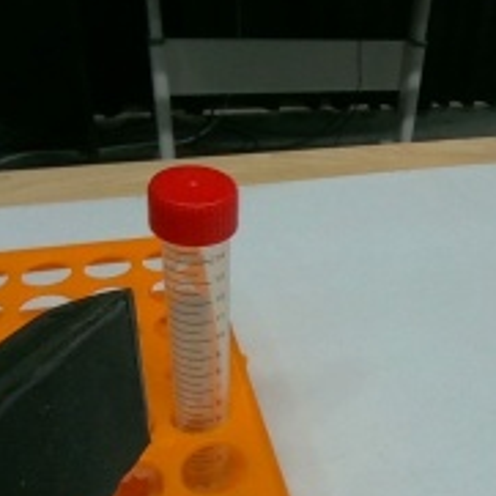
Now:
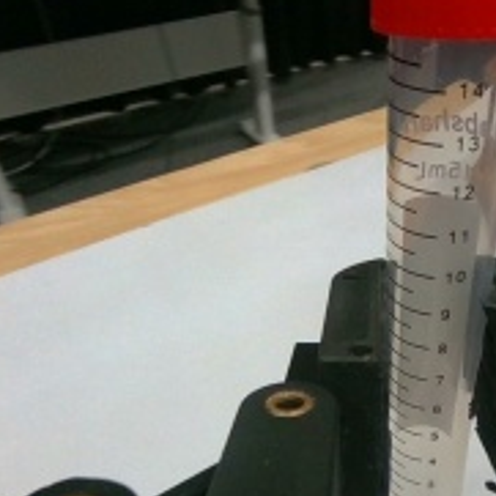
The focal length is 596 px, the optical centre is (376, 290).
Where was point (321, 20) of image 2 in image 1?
[470, 65]
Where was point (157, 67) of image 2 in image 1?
[324, 77]
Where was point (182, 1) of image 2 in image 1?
[355, 25]
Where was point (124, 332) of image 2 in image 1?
[409, 234]
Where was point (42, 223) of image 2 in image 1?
[313, 157]
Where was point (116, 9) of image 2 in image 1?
[299, 21]
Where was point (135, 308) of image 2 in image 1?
[413, 221]
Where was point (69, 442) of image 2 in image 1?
[385, 289]
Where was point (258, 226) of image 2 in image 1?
out of view
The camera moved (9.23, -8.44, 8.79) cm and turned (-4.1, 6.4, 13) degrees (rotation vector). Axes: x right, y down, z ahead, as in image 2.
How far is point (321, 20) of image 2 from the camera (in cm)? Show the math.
In image 1: (470, 65)
Lens distortion: small
Corrected for the turn = (470, 65) rotated by (4.1, -6.4, -13) degrees = (346, 8)
Parallax in x = 346 - 321 = 25 px
Pixels from centre = 346 - 376 = -30 px
Depth = (focal length * move right - pixels from centre * move ahead) / parallax = (596 * 9.23 - (-30) * 8.79) / 25 = (5501.08 - (-263.7)) / 25 = 5764.78 / 25 = 230.6 cm
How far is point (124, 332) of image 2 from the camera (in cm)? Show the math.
In image 1: (409, 234)
Lens distortion: small
Corrected for the turn = (409, 234) rotated by (4.1, -6.4, -13) degrees = (324, 192)
Parallax in x = 324 - 124 = 200 px
Pixels from centre = 324 - 376 = -52 px
Depth = (focal length * move right - pixels from centre * move ahead) / parallax = (596 * 9.23 - (-52) * 8.79) / 200 = (5501.08 - (-457.08)) / 200 = 5958.16 / 200 = 29.8 cm
